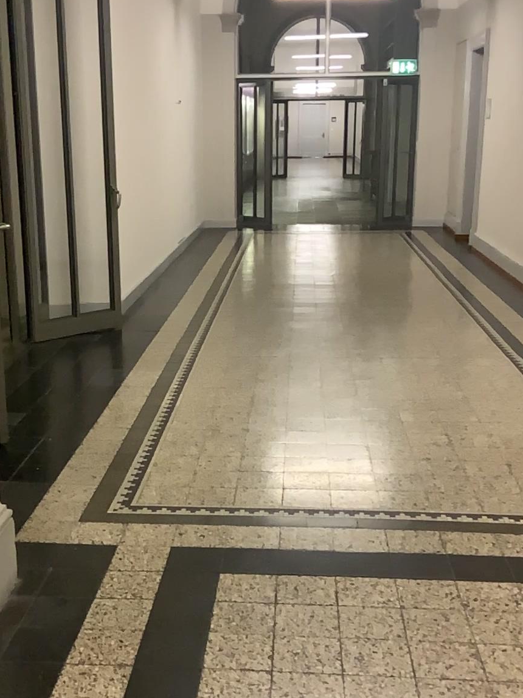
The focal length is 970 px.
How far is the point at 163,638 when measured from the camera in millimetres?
2920

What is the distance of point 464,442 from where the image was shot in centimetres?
466

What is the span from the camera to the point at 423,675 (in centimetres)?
274

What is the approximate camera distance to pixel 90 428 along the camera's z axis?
15.8ft

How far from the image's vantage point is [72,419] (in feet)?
16.1

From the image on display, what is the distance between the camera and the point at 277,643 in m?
2.90

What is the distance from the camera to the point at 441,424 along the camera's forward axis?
4.92 m

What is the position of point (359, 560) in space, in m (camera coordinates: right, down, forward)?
(0.35, 0.76, 3.46)

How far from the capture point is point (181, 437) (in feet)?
15.5

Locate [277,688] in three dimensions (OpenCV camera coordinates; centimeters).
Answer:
(4, 94, 266)

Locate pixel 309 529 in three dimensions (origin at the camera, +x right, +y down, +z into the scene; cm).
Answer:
(18, 69, 373)

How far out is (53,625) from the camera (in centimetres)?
298
